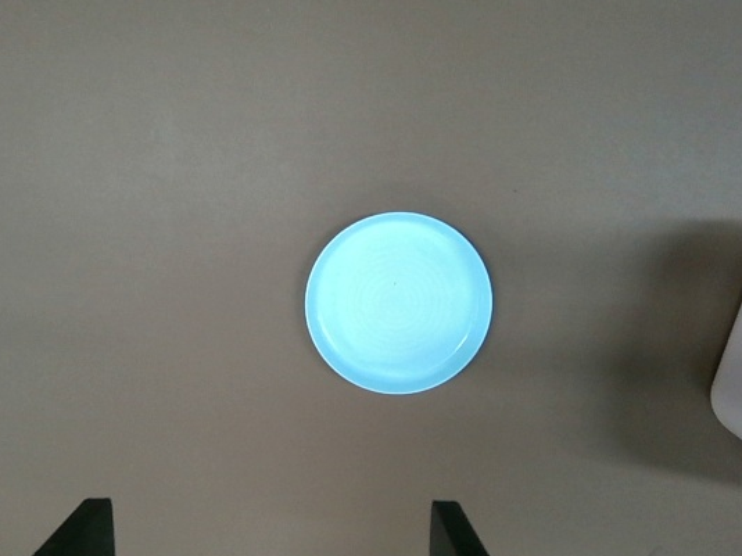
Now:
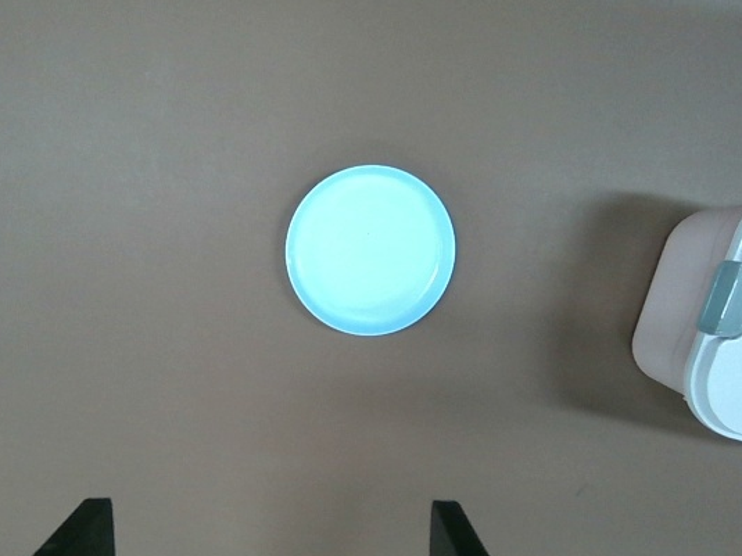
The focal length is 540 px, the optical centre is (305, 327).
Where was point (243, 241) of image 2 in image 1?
[263, 297]
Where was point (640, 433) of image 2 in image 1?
[725, 492]
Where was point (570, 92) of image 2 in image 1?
[625, 109]
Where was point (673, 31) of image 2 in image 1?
out of view
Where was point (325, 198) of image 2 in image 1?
[346, 249]
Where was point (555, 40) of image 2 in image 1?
[604, 52]
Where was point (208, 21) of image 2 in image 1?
[212, 69]
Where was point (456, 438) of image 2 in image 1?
[504, 497]
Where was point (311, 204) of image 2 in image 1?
[333, 253]
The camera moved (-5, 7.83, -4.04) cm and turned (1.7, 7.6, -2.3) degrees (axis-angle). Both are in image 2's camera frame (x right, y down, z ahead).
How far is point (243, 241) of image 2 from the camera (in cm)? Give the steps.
Match in image 1: (263, 297)
Lens distortion: small
With the camera's turn undone = (263, 297) rotated by (-1.7, -7.6, 2.3) degrees = (191, 309)
Disparity in y = 309 - 241 = 68 px
Pixels from centre = 309 - 327 = -18 px
Depth = (focal length * move down - pixels from centre * move ahead) / disparity = (540 * 7.83 - (-18) * (-4.04)) / 68 = (4228.2 - 72.72) / 68 = 4155.48 / 68 = 61.1 cm
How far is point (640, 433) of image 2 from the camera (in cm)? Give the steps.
Match in image 1: (725, 492)
Lens distortion: small
With the camera's turn undone = (725, 492) rotated by (-1.7, -7.6, 2.3) degrees = (617, 509)
Disparity in y = 509 - 433 = 76 px
Pixels from centre = 509 - 327 = 182 px
Depth = (focal length * move down - pixels from centre * move ahead) / disparity = (540 * 7.83 - 182 * (-4.04)) / 76 = (4228.2 - (-735.28)) / 76 = 4963.48 / 76 = 65.3 cm
